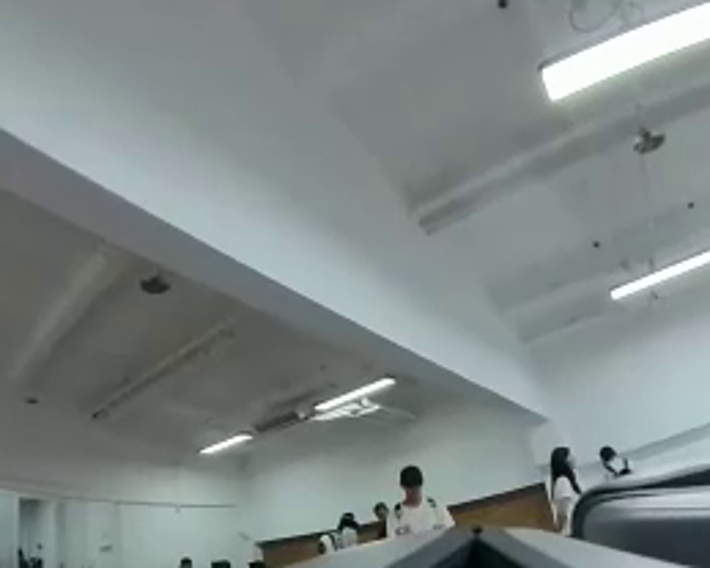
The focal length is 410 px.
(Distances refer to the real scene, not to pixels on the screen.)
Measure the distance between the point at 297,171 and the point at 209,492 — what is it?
673.7 centimetres

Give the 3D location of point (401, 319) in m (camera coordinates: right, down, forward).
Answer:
(0.282, 0.218, 2.539)

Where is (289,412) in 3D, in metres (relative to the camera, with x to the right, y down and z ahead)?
(-1.009, 1.867, 5.997)

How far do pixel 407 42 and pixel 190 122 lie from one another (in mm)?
1528

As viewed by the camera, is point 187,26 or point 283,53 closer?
point 187,26

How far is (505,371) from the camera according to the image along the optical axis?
3987 millimetres

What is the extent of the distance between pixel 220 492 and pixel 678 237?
820.9cm

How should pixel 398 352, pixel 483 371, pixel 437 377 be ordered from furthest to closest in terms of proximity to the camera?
1. pixel 483 371
2. pixel 437 377
3. pixel 398 352

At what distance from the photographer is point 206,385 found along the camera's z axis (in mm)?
5635

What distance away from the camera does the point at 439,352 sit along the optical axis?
2.801m

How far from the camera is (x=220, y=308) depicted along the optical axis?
4.408 meters

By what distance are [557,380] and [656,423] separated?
1.474m

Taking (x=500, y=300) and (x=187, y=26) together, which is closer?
(x=187, y=26)

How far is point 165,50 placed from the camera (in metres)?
1.730

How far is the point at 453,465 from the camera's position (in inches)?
210.28

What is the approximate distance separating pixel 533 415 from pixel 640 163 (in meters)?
3.103

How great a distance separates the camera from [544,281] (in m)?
4.558

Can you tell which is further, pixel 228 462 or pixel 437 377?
pixel 228 462

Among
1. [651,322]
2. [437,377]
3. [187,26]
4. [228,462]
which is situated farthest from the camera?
[228,462]

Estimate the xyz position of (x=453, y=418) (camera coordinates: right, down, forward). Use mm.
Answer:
(1362, 1922, 5559)

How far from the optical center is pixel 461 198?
3370 millimetres

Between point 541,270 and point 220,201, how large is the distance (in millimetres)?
3811

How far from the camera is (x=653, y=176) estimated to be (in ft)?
10.531
